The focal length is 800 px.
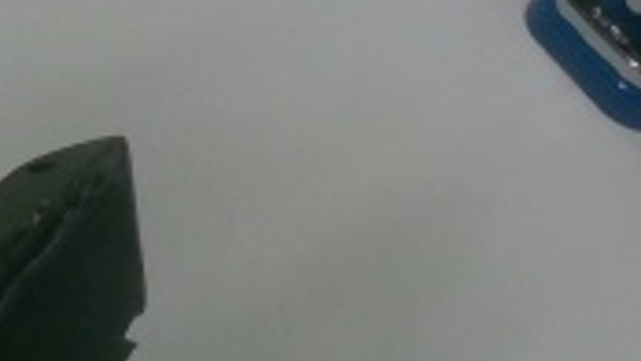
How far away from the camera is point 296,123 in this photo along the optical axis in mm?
206

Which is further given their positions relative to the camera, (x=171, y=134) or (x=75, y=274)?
(x=171, y=134)

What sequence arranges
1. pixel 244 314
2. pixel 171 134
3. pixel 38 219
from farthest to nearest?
1. pixel 171 134
2. pixel 244 314
3. pixel 38 219

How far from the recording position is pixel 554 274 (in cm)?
18.8

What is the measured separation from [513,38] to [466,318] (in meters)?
0.094

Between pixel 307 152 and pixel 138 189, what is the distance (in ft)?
0.135

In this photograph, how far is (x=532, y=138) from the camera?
8.34 inches

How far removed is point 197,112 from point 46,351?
0.432 feet

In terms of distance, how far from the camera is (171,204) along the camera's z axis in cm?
18.9

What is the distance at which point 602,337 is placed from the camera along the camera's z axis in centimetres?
18.0

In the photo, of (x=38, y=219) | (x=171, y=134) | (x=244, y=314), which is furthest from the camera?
(x=171, y=134)

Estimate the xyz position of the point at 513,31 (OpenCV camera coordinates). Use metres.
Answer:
(0.059, -0.045, 0.235)

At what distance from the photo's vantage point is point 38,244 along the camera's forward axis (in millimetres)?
76

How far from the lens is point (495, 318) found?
180 millimetres

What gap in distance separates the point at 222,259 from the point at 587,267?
87 millimetres

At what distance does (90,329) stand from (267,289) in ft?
0.313

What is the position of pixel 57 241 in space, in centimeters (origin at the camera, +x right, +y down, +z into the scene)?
(-2.4, 0.6, 7.9)

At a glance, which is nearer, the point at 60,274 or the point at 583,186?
the point at 60,274

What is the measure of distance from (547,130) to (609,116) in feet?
0.067

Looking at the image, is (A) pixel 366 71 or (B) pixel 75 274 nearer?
(B) pixel 75 274

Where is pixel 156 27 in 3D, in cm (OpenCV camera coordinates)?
(-4.4, -4.2, 21.9)

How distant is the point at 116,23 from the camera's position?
0.219 m

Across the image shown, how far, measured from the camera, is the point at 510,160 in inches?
8.14
